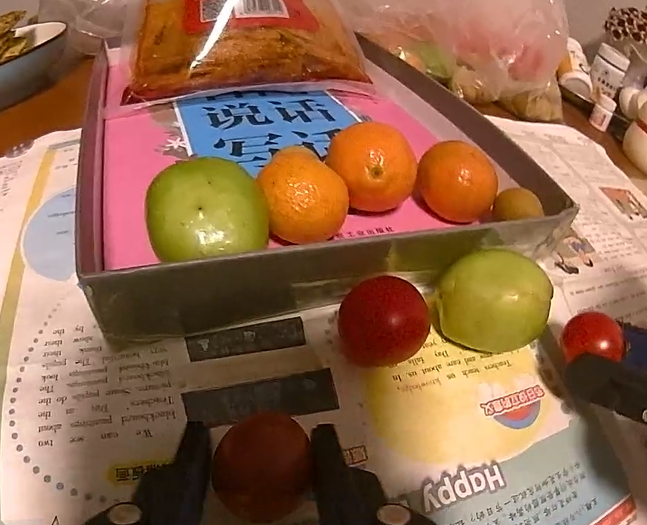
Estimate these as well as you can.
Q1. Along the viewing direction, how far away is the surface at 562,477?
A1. 12.9cm

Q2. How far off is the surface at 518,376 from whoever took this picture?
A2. 16.0cm

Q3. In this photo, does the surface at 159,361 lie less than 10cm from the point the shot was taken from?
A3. no

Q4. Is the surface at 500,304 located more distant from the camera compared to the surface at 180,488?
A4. yes

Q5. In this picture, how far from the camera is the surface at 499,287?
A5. 14.4cm

